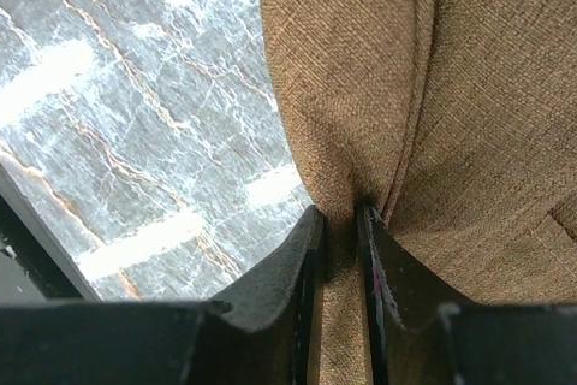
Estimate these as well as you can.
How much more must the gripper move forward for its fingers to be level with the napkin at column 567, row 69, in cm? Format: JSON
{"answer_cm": 1.8}
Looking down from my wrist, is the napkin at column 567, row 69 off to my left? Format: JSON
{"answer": false}
